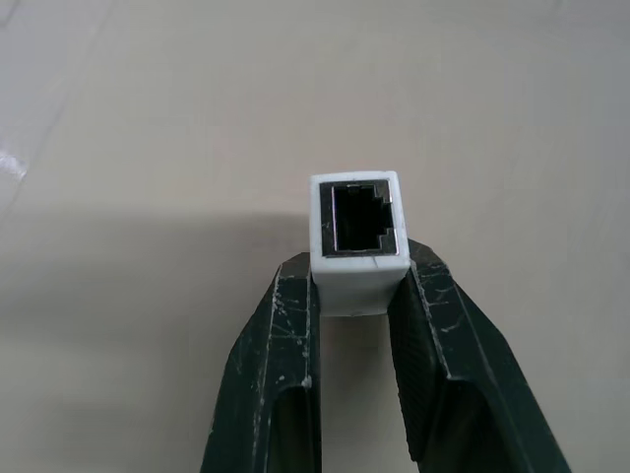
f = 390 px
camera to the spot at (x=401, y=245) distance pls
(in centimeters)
7.4 cm
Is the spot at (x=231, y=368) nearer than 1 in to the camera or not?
no
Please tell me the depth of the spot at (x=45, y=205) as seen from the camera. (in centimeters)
12.1 cm
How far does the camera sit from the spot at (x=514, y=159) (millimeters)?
115 mm
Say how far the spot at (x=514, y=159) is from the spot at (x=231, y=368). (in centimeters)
10.0 cm
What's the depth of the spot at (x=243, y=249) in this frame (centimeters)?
10.8 cm
